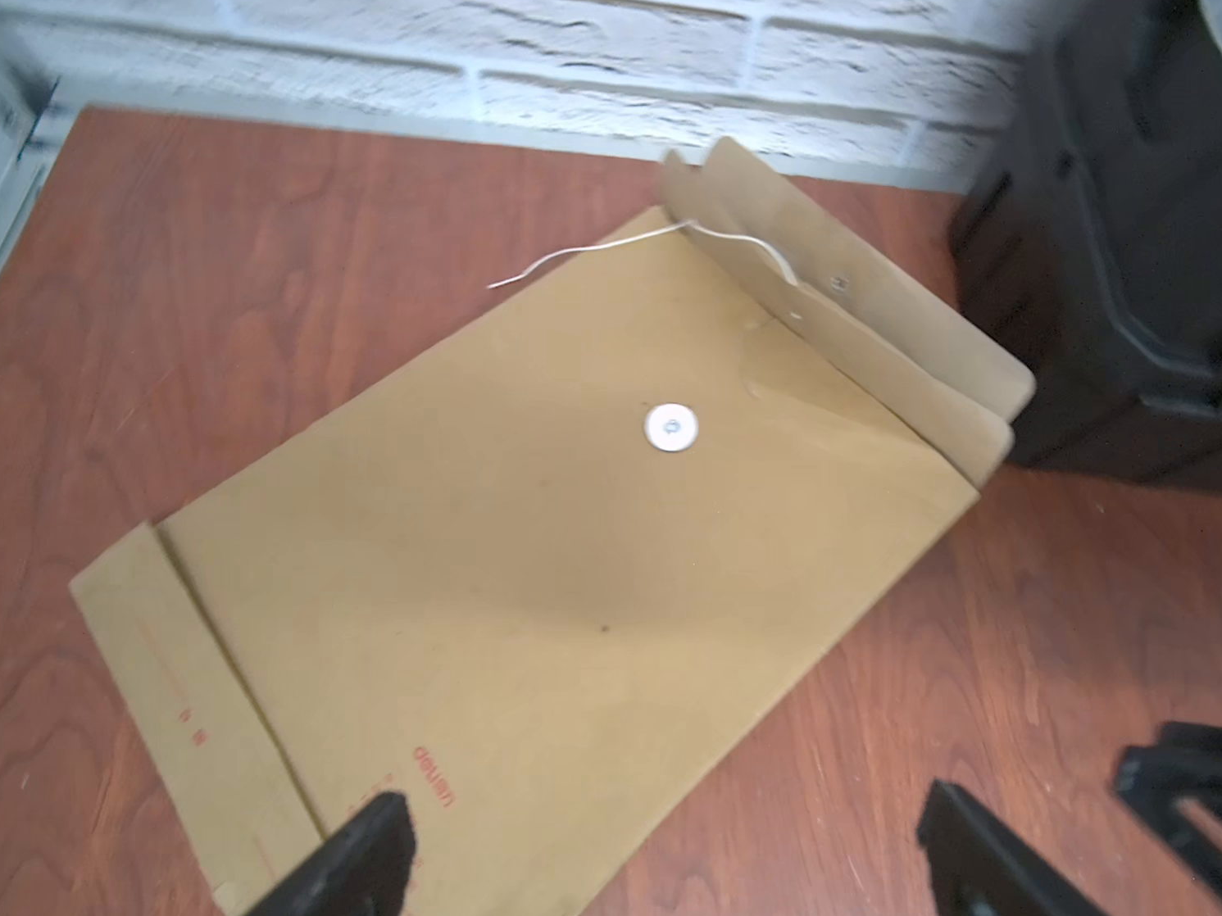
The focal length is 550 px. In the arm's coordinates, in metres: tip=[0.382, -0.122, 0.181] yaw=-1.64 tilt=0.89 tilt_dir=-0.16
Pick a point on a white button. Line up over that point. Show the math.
White button: pixel (670, 428)
Spot straight below the gripper: (632, 776)
Error right in the image ≈ 0.013 m
Error up in the image ≈ 0.153 m
Image right, in the arm's axes = (cos(yaw), sin(yaw)) = (cos(-1.64), sin(-1.64)) = (-0.069, -0.998)
Image up, in the arm's axes = (-sin(yaw), cos(yaw)) = (0.998, -0.069)
Move = error right × image right + error up × image up = 0.013 × (-0.069, -0.998) + 0.153 × (0.998, -0.069) = (0.152, -0.024) m
Goal = tip + move = (0.382, -0.122) + (0.152, -0.024) = (0.534, -0.146) m
Distance to move = √(0.152² + (-0.024)²) = 0.154 m
Lined up already (within 0.02 m)? 0.154 ≥ 0.02, so no
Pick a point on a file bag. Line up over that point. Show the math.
File bag: pixel (537, 583)
Spot straight below the gripper: (632, 776)
Error right in the image ≈ -0.047 m
Error up in the image ≈ 0.076 m
Image right, in the arm's axes = (cos(yaw), sin(yaw)) = (cos(-1.64), sin(-1.64)) = (-0.069, -0.998)
Image up, in the arm's axes = (-sin(yaw), cos(yaw)) = (0.998, -0.069)
Move = error right × image right + error up × image up = -0.047 × (-0.069, -0.998) + 0.076 × (0.998, -0.069) = (0.079, 0.042) m
Goal = tip + move = (0.382, -0.122) + (0.079, 0.042) = (0.461, -0.080) m
Distance to move = √(0.079² + 0.042²) = 0.089 m
Lined up already (within 0.02 m)? 0.089 ≥ 0.02, so no
